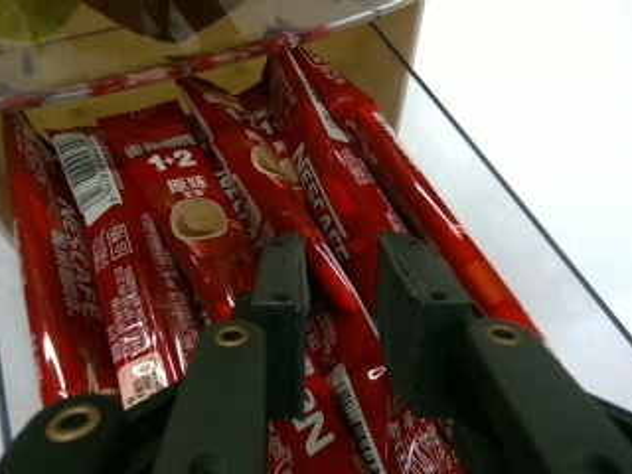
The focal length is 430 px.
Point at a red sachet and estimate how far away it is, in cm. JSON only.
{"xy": [72, 354], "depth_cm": 9.1}
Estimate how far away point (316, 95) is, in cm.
12.8
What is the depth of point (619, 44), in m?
0.297
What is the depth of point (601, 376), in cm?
15.4
